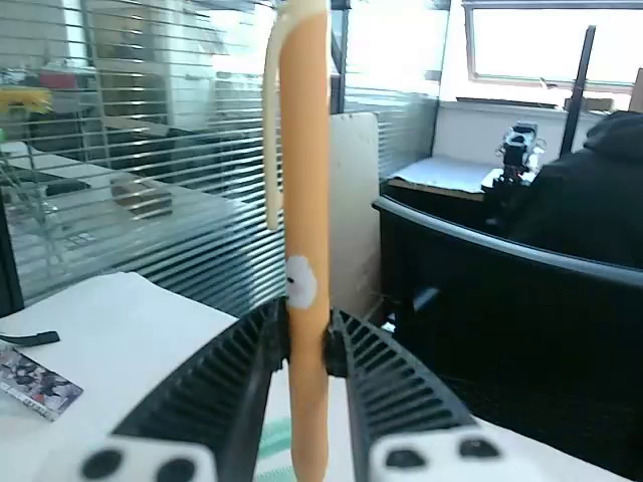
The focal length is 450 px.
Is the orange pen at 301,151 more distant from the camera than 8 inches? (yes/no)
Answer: no
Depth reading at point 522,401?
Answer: about 27.5 inches
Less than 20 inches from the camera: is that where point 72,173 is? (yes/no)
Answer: no
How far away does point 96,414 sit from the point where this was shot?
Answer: about 19.1 inches
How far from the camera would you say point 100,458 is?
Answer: about 2.7 inches
